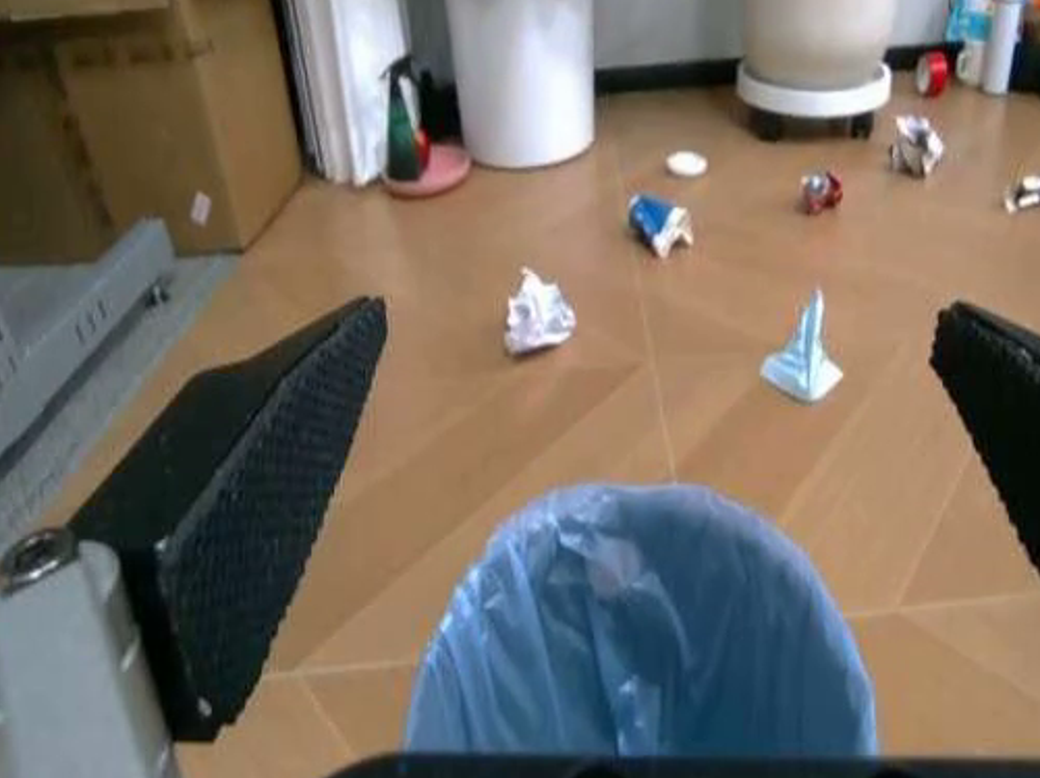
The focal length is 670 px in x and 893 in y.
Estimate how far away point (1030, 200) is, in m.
1.33
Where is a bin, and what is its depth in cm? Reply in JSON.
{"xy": [642, 642], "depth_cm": 46.3}
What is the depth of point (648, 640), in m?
0.46
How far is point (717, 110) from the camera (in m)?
1.92
